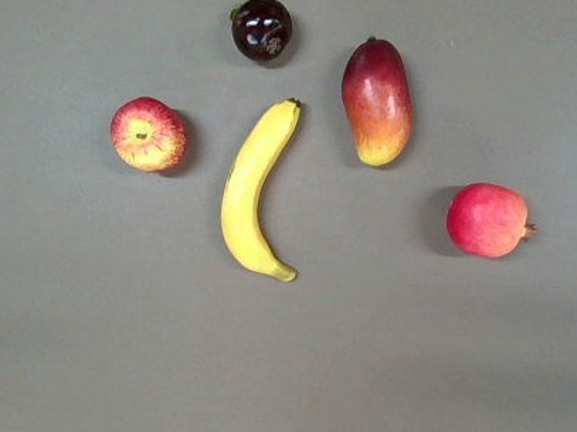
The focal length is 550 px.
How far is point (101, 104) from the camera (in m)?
0.600
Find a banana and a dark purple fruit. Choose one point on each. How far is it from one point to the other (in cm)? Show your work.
Banana: pixel (257, 157), depth ≈ 56.8 cm
Dark purple fruit: pixel (260, 23), depth ≈ 53.5 cm
Difference in the image plane ≈ 12.5 cm
Depth difference = 56.8 − 53.5 = 3.3 cm
Straight-line distance = √(difference in the image plane² + depth difference²) = √(12.5² + 3.3²) = 12.9 cm
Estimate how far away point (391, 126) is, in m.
0.539
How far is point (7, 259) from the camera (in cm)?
63.0
